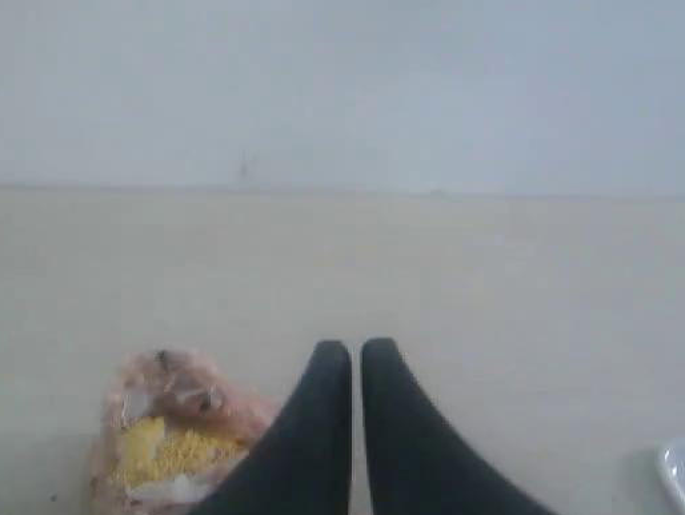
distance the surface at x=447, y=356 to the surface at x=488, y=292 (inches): 3.8
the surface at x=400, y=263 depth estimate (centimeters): 62.2
